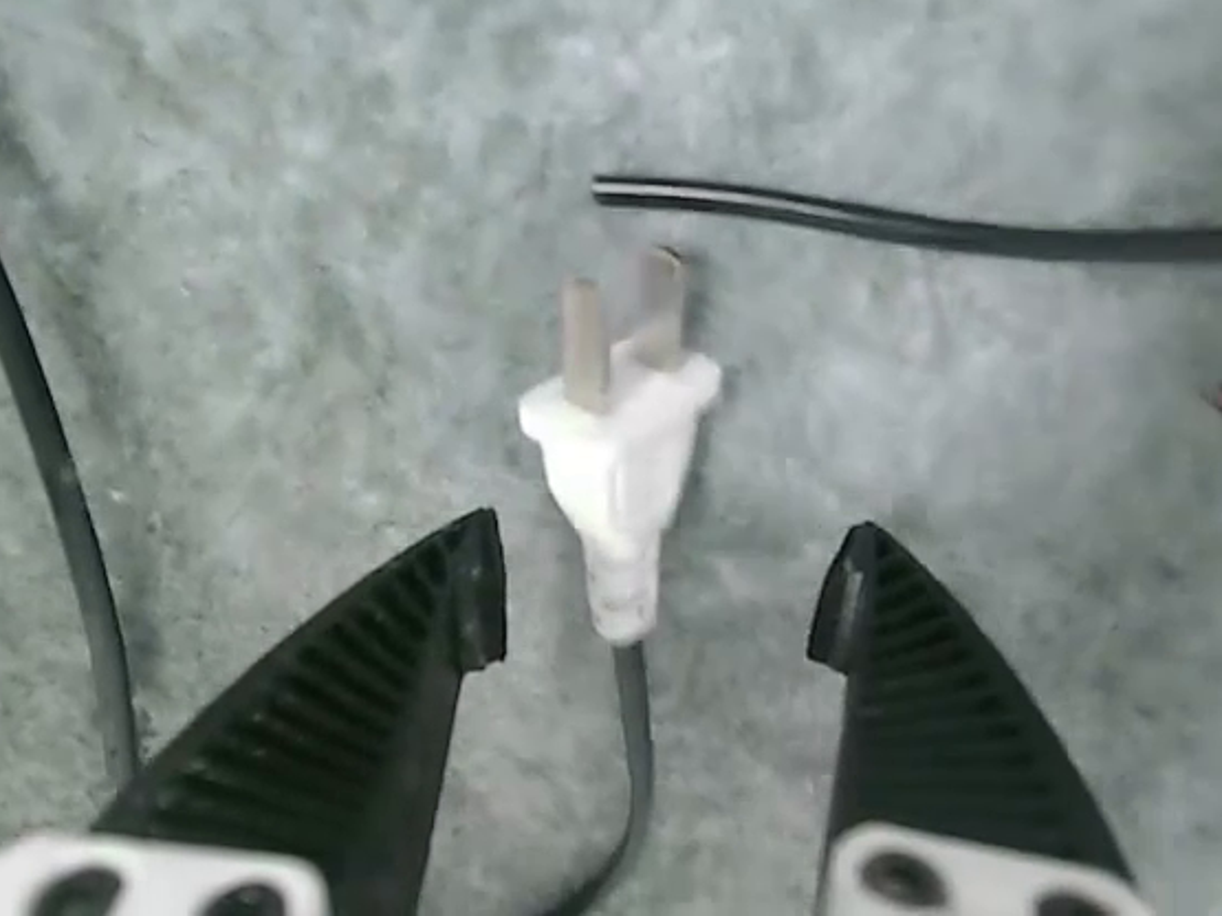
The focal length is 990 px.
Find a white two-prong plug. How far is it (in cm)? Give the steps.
Position in the image: (619, 441)
Endpoints: (519, 412), (690, 461)
Span in pixels = √((690 − 519)² + (461 − 412)²) = 178 px
Physical span ≈ 2.4 cm
Depth = focal length × physical span / span in pixels = 990 × 2.4 / 178 = 13.3 cm
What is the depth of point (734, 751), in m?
0.161
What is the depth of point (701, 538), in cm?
14.2
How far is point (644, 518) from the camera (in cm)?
13.2
